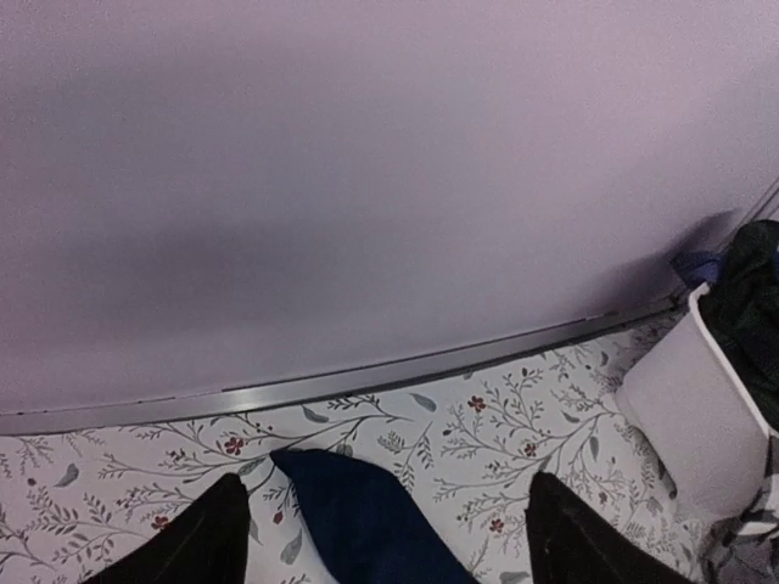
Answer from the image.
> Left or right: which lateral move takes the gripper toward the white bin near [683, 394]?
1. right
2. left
1
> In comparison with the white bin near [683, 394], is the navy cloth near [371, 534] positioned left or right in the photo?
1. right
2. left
2
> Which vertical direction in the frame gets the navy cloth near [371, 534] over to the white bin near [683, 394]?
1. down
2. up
2
